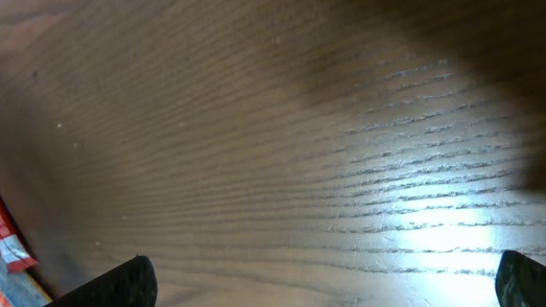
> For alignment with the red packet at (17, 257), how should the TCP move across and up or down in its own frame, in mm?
left 287 and down 144
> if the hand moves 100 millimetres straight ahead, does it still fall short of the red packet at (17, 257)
Yes
